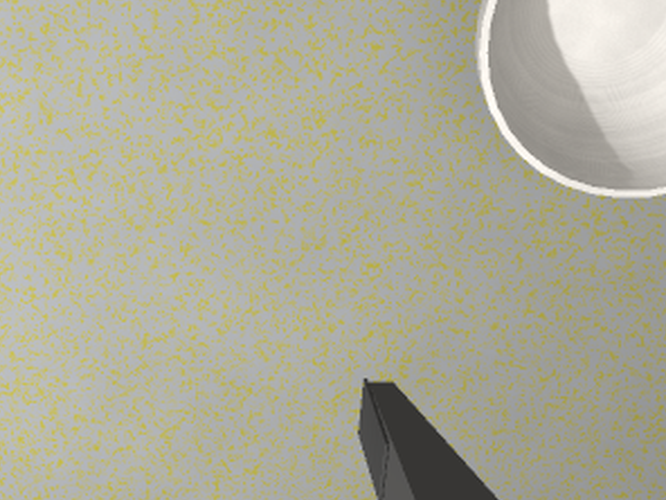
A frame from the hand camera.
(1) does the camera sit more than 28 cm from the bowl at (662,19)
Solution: Yes
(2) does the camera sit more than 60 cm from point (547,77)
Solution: No
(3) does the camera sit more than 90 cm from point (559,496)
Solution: No
